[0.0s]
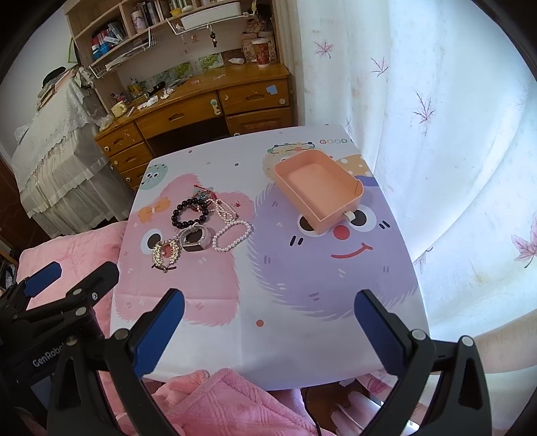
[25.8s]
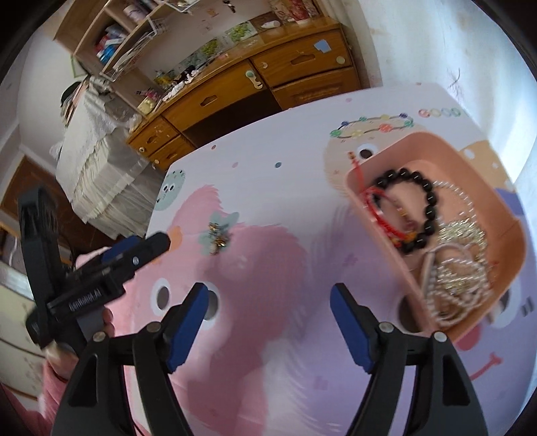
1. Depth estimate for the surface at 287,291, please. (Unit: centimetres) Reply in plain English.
About 21.3 centimeters from the camera.
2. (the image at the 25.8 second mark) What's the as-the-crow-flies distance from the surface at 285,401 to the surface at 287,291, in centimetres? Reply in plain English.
roughly 12.5 centimeters
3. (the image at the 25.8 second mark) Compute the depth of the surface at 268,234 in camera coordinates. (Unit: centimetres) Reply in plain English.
The depth is 25.5 centimeters.
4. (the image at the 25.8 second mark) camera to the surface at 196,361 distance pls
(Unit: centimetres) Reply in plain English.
Close to 22.7 centimeters.
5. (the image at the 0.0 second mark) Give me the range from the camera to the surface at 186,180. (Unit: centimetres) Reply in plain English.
I'd say 52.6 centimeters.
